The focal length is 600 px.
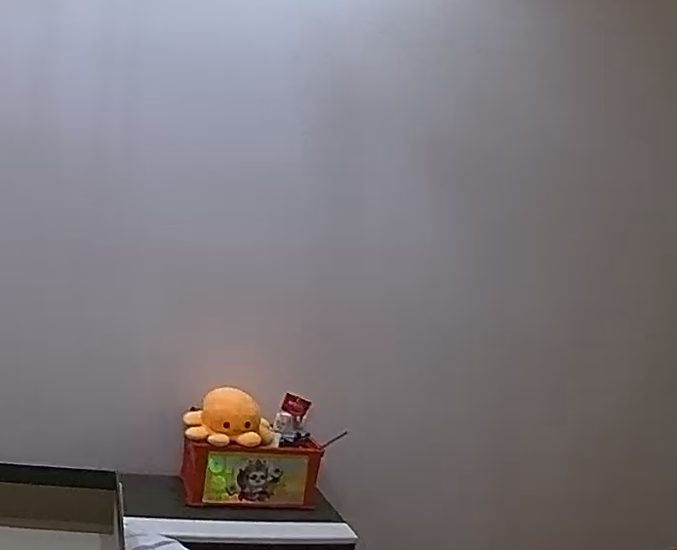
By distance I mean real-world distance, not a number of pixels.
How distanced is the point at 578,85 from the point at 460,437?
4.257 feet

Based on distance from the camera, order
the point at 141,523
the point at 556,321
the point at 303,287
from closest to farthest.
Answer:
1. the point at 141,523
2. the point at 303,287
3. the point at 556,321

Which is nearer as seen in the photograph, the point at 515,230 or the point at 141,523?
the point at 141,523

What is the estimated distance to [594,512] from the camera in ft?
6.823

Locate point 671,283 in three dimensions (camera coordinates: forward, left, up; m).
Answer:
(2.174, -1.355, 0.042)

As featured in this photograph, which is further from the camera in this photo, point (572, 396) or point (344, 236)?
point (572, 396)

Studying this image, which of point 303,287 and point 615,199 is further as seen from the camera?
point 615,199

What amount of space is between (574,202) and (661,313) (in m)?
0.631

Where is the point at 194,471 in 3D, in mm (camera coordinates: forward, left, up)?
(1318, 330, -456)

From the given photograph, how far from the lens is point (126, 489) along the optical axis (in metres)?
1.323

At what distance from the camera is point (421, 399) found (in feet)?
5.804

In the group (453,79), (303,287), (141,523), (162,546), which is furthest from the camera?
(453,79)

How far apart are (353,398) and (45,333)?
0.862 meters

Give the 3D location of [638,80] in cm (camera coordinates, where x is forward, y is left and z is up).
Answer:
(209.7, -121.2, 81.4)

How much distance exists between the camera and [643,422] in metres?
2.153

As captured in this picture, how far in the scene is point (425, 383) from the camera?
1.773 meters

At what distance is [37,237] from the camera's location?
4.481 feet

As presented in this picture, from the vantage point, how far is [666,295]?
216.4 cm

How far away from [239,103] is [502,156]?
83.2cm

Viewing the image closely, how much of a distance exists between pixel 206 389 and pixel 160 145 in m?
0.650

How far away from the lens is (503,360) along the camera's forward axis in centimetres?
187.5

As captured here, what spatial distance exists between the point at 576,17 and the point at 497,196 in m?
0.849

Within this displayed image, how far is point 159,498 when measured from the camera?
1.316 m
